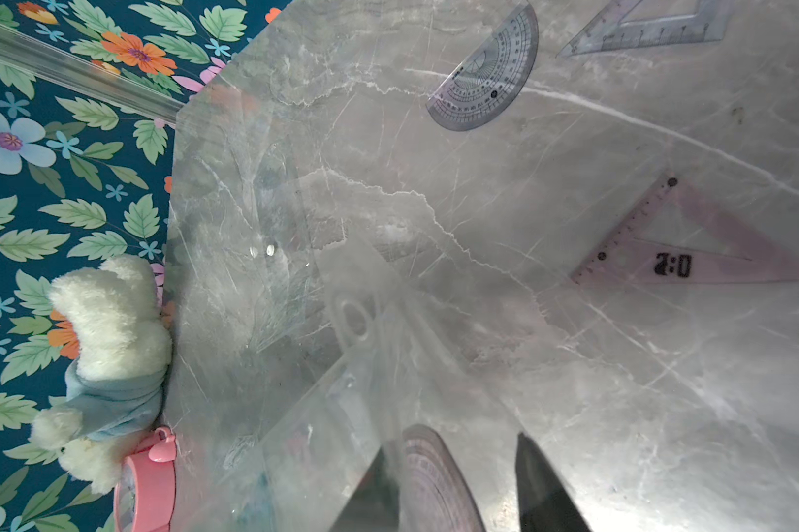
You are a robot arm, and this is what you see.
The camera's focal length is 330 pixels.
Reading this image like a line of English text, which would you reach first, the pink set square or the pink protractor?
The pink protractor
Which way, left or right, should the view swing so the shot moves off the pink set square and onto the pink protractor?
Left
